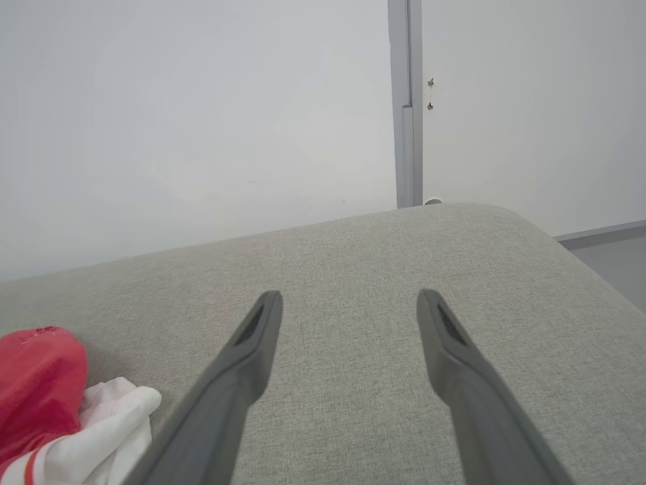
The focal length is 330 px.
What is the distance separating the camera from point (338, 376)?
239 mm

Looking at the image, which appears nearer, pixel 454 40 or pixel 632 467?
pixel 632 467

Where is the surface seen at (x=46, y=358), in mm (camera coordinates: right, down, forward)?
(-182, 77, 224)

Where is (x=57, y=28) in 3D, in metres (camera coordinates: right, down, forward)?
(-0.356, -0.286, 0.446)

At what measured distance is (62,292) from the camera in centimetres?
40.1

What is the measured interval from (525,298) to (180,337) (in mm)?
305

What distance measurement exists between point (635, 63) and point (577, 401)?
0.742 meters

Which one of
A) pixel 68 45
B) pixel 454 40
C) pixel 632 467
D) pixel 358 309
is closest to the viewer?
pixel 632 467

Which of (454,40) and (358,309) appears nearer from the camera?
(358,309)

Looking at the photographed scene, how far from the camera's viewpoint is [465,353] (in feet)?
0.257

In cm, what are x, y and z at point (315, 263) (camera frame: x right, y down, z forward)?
(-0.8, 2.3, 36.4)

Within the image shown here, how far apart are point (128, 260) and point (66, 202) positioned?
207 millimetres

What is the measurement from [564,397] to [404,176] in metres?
0.492

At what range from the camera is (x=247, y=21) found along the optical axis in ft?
1.538

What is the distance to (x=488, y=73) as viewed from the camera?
1.889 feet

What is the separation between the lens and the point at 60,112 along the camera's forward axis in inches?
19.42

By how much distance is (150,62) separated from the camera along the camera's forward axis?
1.567ft

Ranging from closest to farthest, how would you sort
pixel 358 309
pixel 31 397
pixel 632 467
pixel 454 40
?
pixel 632 467, pixel 31 397, pixel 358 309, pixel 454 40

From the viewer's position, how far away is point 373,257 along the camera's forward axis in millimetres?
360

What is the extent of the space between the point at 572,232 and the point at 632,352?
2.198 feet

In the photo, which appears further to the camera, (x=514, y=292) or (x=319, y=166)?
(x=319, y=166)

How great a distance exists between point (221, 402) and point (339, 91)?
535 millimetres

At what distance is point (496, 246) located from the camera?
14.22 inches
